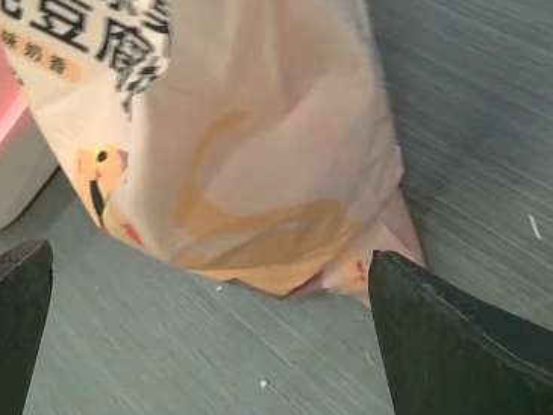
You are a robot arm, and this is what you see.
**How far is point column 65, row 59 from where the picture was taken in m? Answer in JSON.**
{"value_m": 0.244}

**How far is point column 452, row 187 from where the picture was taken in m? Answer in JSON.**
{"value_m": 0.323}

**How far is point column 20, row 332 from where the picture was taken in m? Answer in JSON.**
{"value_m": 0.125}

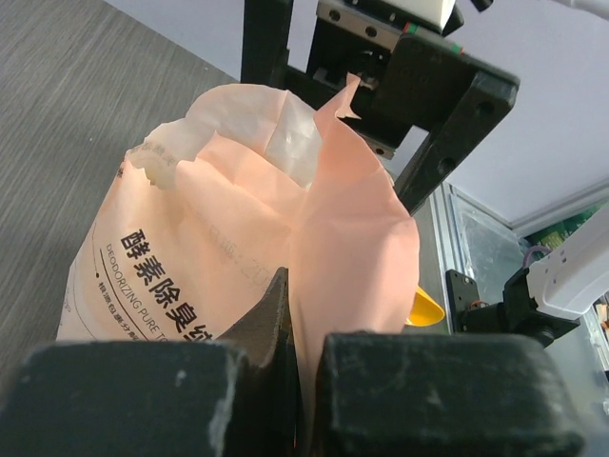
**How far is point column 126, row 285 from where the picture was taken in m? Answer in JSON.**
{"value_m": 0.156}

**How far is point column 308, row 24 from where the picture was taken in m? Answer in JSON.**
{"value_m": 0.486}

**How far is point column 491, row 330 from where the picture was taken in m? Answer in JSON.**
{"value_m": 0.508}

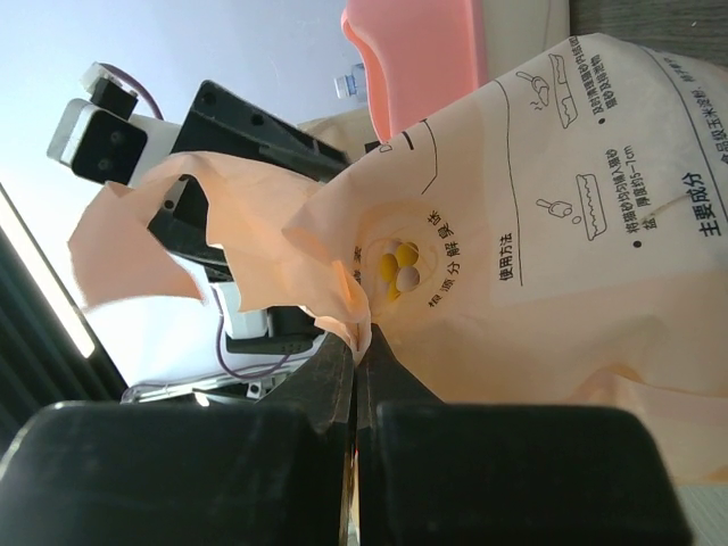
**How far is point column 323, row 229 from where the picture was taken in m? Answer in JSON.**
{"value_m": 0.145}

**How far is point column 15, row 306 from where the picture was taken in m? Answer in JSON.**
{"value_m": 2.105}

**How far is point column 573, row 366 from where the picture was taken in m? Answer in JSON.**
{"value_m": 0.140}

